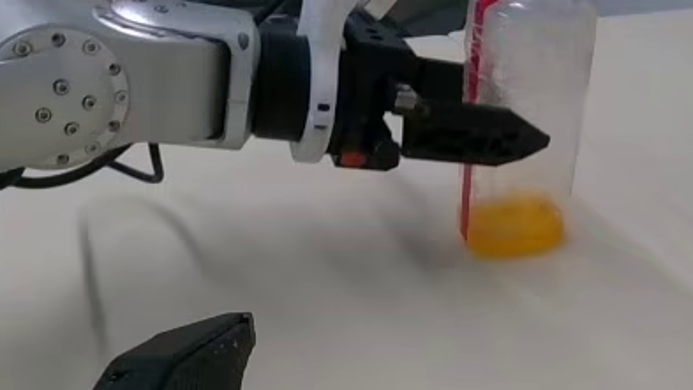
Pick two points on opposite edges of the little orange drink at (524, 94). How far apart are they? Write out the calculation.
Actual size ≈ 5.8 cm
Edges: (466, 92), (584, 97)
Apparent size = √((584 - 466)² + (97 - 92)²) = 118 px
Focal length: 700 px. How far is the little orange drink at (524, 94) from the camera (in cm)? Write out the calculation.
Distance from the camera = focal length · actual size / apparent size = 700 · 5.8 / 118 = 34.4 cm
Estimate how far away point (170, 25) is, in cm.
27.9
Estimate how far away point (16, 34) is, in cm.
24.7
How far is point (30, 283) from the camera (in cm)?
34.9
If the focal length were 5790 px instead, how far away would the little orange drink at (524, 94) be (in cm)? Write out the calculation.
Distance from the camera = focal length · actual size / apparent size = 5790 · 5.8 / 118 = 284.6 cm
